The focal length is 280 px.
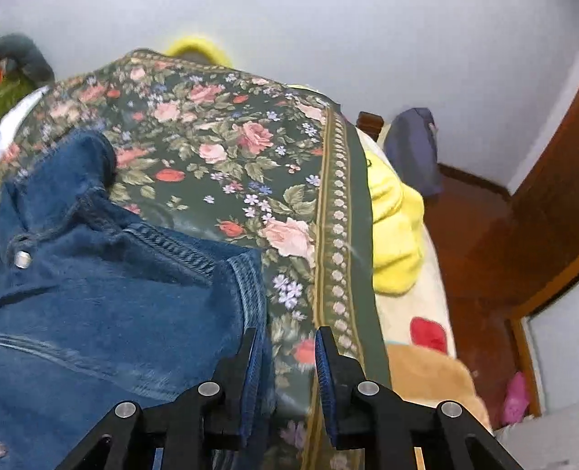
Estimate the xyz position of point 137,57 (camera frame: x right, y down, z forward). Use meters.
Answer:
(-0.335, -0.409, 0.465)

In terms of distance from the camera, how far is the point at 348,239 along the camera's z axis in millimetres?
286

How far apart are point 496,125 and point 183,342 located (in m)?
1.880

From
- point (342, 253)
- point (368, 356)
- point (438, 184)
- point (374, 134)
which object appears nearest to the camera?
point (368, 356)

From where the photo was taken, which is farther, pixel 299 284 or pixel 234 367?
pixel 299 284

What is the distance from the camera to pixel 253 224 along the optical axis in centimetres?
26.1

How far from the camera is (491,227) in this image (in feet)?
4.388

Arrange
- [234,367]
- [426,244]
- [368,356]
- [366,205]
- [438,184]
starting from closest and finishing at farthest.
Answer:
[234,367] → [368,356] → [366,205] → [426,244] → [438,184]

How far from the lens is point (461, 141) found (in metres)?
1.384

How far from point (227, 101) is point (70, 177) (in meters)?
0.343

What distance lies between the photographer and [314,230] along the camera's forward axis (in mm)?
285

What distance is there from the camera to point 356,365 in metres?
0.089

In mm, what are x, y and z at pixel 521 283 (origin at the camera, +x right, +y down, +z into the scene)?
(1234, 221, 1082)

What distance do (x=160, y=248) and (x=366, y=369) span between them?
16.9cm

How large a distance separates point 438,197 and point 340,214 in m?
1.342

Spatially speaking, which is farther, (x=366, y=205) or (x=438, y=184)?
(x=438, y=184)

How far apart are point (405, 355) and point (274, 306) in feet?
0.403

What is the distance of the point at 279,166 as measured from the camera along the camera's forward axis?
0.339 metres

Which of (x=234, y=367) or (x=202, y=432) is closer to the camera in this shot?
(x=202, y=432)

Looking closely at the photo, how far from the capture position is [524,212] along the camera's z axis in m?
1.410

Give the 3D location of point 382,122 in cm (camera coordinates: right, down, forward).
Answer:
(25.5, -31.9, 70.4)

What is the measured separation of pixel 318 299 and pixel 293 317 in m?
0.032

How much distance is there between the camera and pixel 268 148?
350 mm
